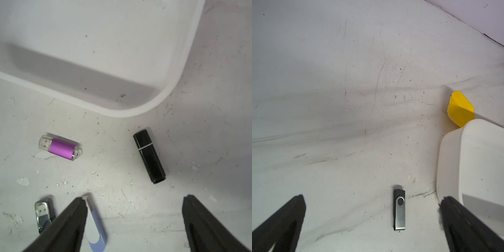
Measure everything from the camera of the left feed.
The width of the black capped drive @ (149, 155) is 1.8cm.
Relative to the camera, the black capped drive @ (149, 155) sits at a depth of 16.2cm.
